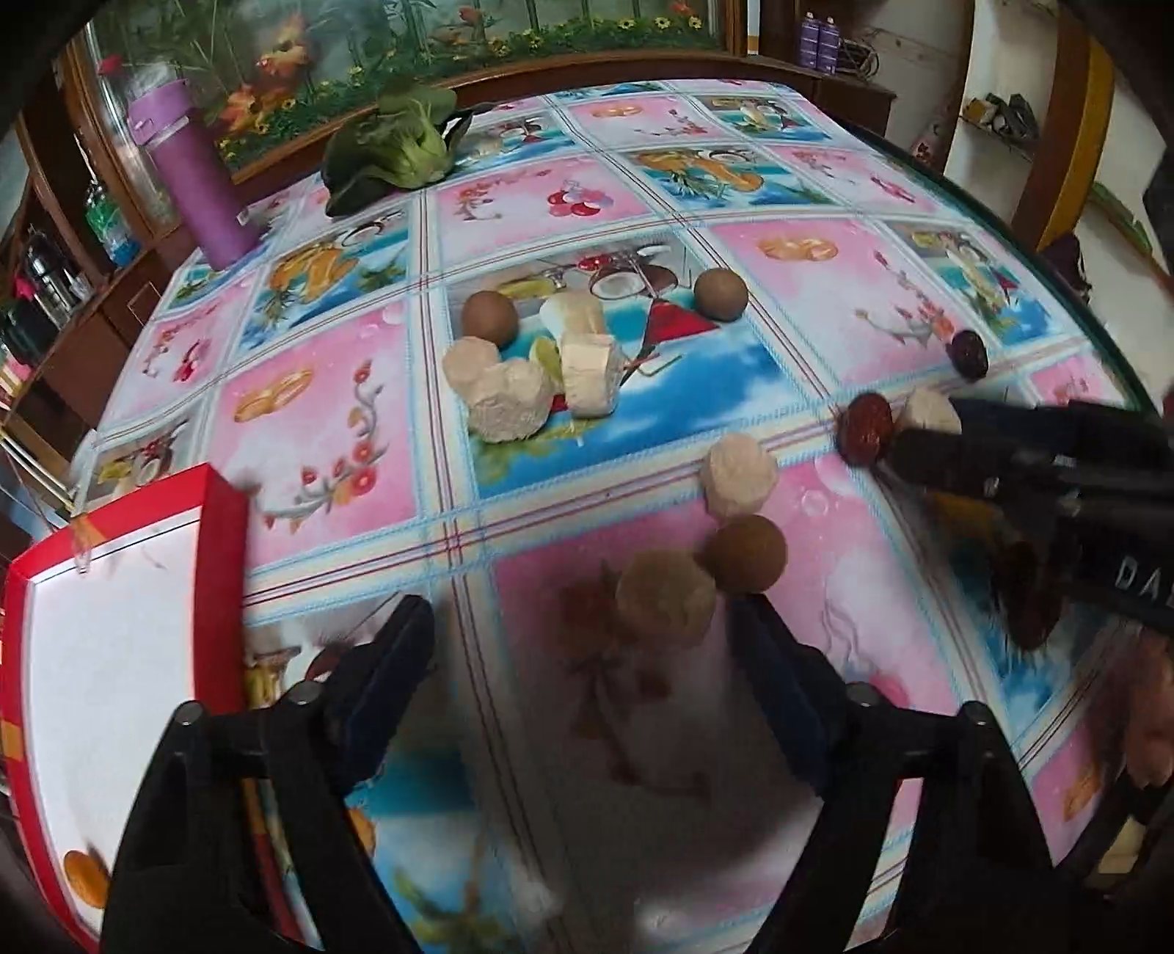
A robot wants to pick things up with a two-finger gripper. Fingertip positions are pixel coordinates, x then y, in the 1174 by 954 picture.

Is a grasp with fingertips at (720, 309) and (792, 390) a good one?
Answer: No

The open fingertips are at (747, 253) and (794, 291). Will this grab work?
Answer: No

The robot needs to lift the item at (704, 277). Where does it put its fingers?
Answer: [[668, 296], [770, 316]]

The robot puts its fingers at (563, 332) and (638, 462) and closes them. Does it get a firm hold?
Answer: Yes

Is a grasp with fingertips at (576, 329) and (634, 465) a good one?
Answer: Yes

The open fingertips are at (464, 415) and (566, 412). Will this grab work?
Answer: No

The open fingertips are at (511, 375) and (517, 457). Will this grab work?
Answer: Yes

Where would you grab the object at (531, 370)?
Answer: [[481, 367], [542, 484]]

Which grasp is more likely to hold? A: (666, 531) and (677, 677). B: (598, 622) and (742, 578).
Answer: A

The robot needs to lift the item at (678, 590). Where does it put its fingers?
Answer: [[662, 676], [664, 531]]

